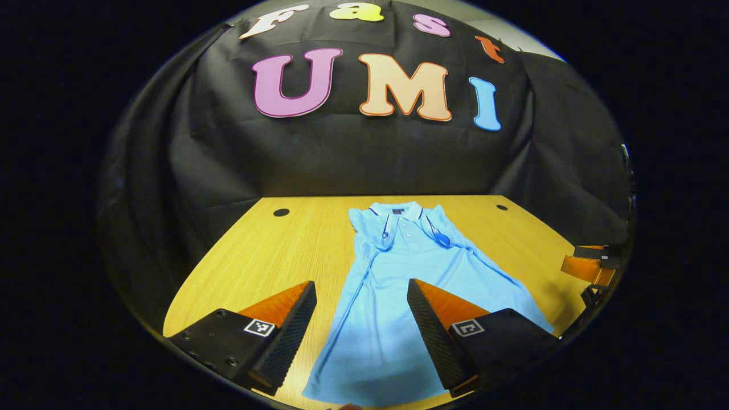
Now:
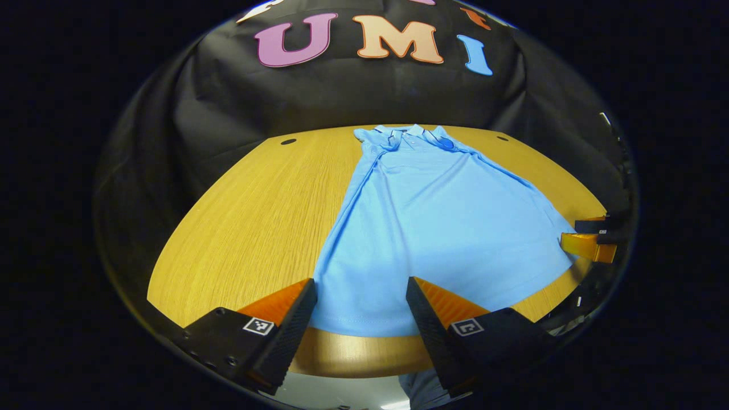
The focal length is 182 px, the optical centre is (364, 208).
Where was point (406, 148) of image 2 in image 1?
[401, 246]
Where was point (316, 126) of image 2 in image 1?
[311, 192]
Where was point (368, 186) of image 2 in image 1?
[356, 304]
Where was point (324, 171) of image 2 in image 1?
[314, 274]
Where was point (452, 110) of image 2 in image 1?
[453, 177]
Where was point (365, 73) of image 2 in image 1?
[366, 135]
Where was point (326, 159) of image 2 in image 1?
[317, 253]
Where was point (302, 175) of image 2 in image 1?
[292, 276]
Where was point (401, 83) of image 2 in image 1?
[403, 148]
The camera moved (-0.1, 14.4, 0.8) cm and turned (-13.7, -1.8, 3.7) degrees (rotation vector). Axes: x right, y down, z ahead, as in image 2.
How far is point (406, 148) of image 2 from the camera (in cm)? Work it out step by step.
Match in image 1: (401, 246)
Lens distortion: too large to triangulate
Estimated depth ≈ 38.5 cm
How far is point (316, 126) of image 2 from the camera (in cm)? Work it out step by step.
Match in image 1: (311, 192)
Lens distortion: too large to triangulate
Estimated depth ≈ 59.6 cm
